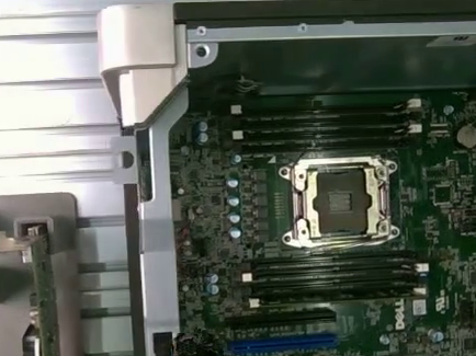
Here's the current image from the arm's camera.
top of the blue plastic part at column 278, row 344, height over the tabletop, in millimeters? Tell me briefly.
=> It reaches 20 mm.
